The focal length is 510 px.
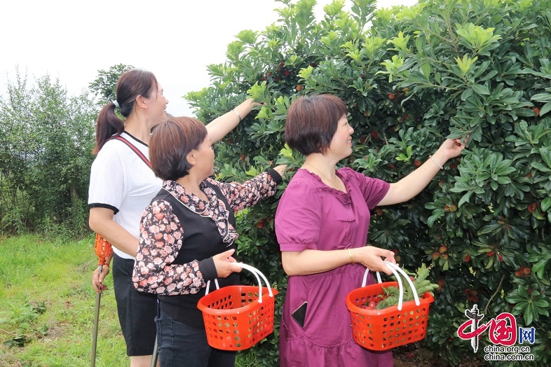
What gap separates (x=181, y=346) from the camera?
246 centimetres

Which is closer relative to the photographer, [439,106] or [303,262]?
[303,262]

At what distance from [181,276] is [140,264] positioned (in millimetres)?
191

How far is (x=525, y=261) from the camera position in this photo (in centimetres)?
239

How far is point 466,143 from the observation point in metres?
2.41

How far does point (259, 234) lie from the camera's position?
10.7ft

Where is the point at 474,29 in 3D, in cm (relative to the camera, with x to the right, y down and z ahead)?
(90, -70, 229)

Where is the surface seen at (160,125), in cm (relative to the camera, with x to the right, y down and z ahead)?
(-57, -29, 253)

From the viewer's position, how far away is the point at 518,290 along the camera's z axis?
7.76ft

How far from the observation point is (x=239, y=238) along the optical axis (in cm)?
325

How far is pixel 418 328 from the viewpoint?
2141mm

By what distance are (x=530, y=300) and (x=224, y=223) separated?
149cm

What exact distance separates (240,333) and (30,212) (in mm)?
8498

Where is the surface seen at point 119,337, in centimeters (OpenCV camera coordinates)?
(-164, 161, 533)

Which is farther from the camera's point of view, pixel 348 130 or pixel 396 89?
pixel 396 89

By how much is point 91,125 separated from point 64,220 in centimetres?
183

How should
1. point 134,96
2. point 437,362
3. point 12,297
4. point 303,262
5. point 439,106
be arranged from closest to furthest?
point 303,262
point 439,106
point 134,96
point 437,362
point 12,297

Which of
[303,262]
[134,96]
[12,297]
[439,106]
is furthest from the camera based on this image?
[12,297]

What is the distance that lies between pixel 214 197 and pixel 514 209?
58.2 inches

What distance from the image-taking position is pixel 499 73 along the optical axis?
2.44m

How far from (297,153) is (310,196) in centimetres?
64

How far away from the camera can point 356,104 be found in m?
2.98

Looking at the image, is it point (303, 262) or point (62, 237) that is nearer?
point (303, 262)
